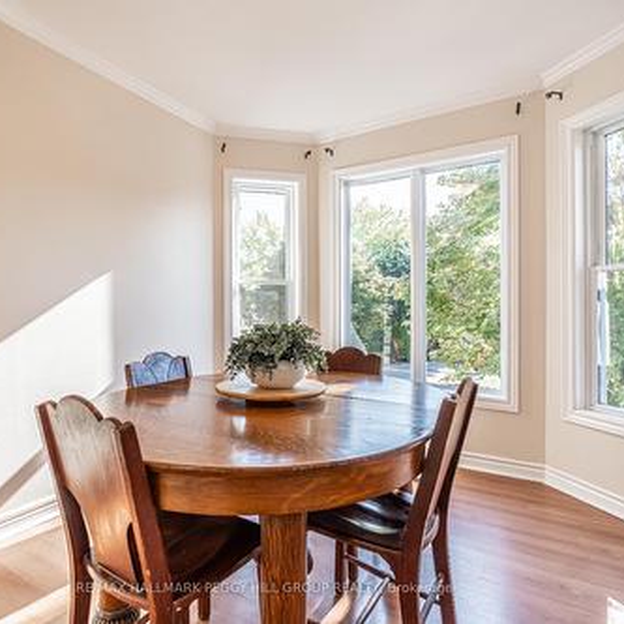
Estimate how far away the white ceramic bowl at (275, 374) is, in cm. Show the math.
Endpoints: (248, 376), (307, 374)
Physical size ≈ 22.1 cm
Size in the image = √((307 - 248)² + (376 - 374)²) = 59 px
Focal length ≈ 490 px
Depth = focal length × physical size / size in the image = 490 × 22.1 / 59 = 183.5 cm
